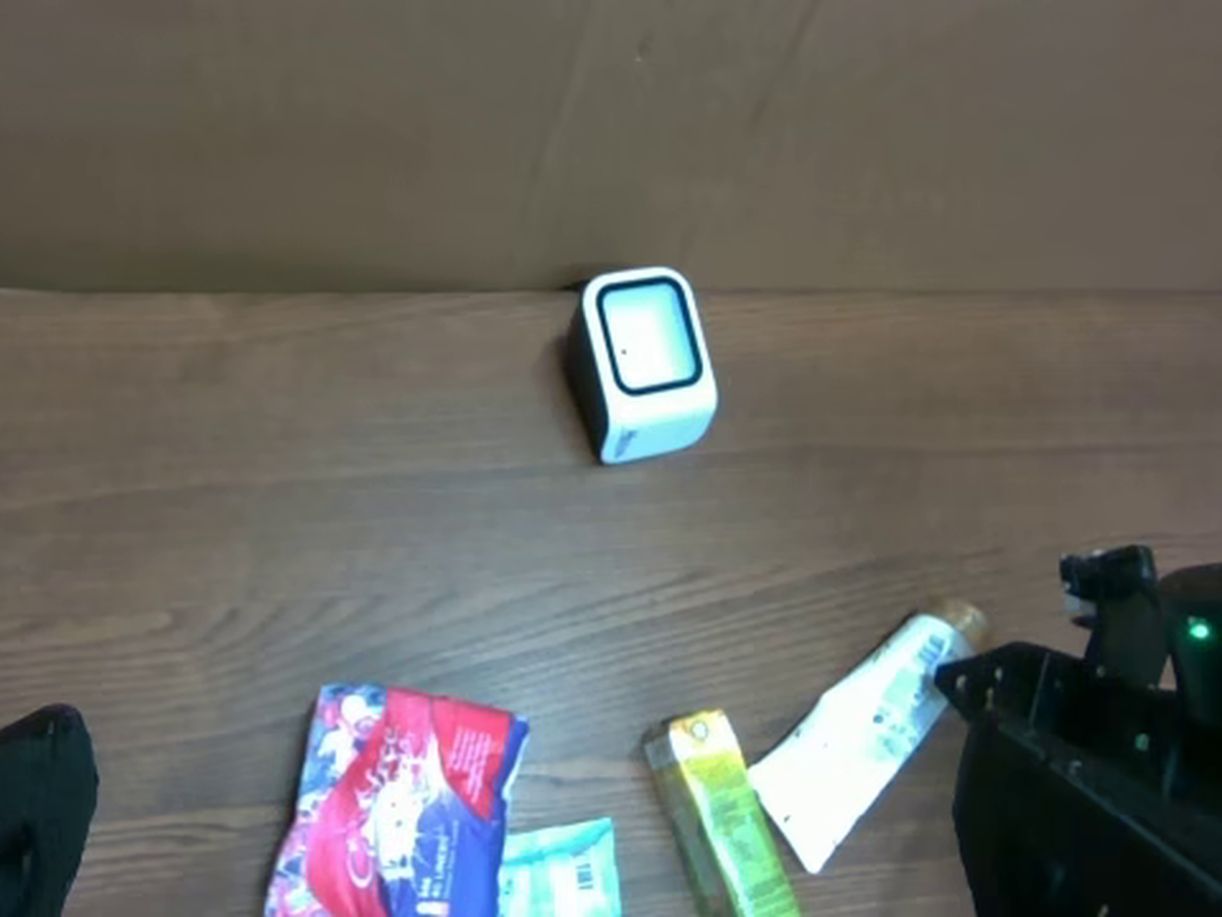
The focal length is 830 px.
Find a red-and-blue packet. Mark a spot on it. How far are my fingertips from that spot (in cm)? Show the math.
Where the fingertips would meet: pixel (506, 753), depth: about 9.5 cm
Red-and-blue packet: pixel (393, 844), depth: about 43.3 cm
Forward = object depth - fingertip depth = 43.3 - 9.5 = 33.8 cm
Right of the fingertips: about -6.3 cm
Down from the fingertips: about 16.8 cm
Straight-line distance = sqrt(forward^2 + right^2 + down^2) = sqrt(33.8^2 + (-6.3)^2 + 16.8^2) = 38.3 cm
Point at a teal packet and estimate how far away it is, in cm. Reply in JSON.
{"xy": [556, 874], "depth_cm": 48.2}
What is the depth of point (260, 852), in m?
0.482
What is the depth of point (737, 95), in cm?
55.4
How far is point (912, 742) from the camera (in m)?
0.573
